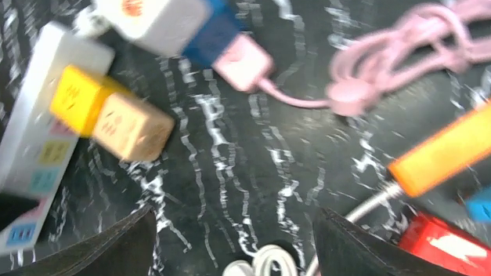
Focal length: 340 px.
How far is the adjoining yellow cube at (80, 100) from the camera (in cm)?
38.9
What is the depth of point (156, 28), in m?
0.253
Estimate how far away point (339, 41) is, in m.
0.339
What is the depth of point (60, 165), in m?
0.446
